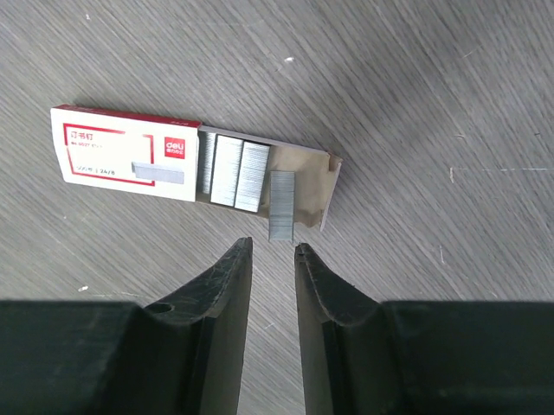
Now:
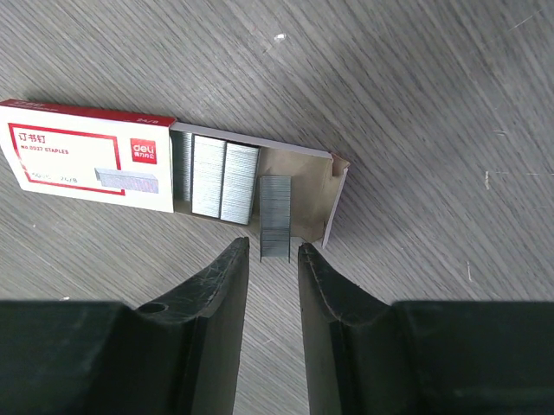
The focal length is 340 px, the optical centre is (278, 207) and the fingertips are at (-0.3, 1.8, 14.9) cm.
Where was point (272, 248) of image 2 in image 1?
[278, 232]
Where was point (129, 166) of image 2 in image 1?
[161, 160]
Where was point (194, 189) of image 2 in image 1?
[214, 181]
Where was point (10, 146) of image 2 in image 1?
[62, 142]
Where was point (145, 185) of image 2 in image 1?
[173, 177]
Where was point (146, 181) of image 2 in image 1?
[174, 174]
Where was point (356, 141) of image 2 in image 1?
[347, 142]
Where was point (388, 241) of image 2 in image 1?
[374, 228]
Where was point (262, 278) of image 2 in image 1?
[266, 264]
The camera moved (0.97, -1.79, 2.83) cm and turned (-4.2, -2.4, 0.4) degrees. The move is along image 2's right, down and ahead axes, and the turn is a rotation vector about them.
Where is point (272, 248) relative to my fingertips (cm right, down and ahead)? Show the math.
Match in image 1: (278, 232)
Lens distortion: small
With the camera's turn undone = (278, 232) rotated by (4.2, 2.4, -0.4) degrees = (292, 207)
Disparity in y = 207 - 248 = -41 px
Pixels from centre = 207 - 207 = 0 px
Depth = (focal length * move down - pixels from centre * move ahead) / disparity = (340 * (-1.79) - 0 * 2.83) / (-41) = (-608.6 - 0) / (-41) = -608.6 / (-41) = 14.8 cm
Right of the camera = (x - centre x) * depth / focal length = (272 - 278) * 14.8 / 340 = -0.3 cm
Down from the camera = (y - centre y) * depth / focal length = (248 - 207) * 14.8 / 340 = 1.8 cm
From the fingertips = (right, down, depth) - fingertips = (-0.3, 1.8, 14.8) - (-0.3, 1.8, 14.9) = (0.0, 0.0, -0.1) cm
Would closing now pinch that exact spot? yes
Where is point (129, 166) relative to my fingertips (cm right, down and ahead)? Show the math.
Match in image 1: (161, 160)
Lens distortion: small
With the camera's turn undone = (161, 160) rotated by (4.2, 2.4, -0.4) degrees = (175, 136)
Disparity in x = 175 - 129 = 46 px
Pixels from centre = 175 - 278 = -103 px
Depth = (focal length * move right - pixels from centre * move ahead) / disparity = (340 * 0.97 - (-103) * 2.83) / 46 = (329.8 - (-291.49)) / 46 = 621.29 / 46 = 13.5 cm
Right of the camera = (x - centre x) * depth / focal length = (129 - 278) * 13.5 / 340 = -5.9 cm
Down from the camera = (y - centre y) * depth / focal length = (166 - 207) * 13.5 / 340 = -1.6 cm
From the fingertips = (right, down, depth) - fingertips = (-5.9, -1.6, 13.5) - (-0.3, 1.8, 14.9) = (-5.6, -3.4, -1.4) cm
Would closing now pinch that exact spot? no
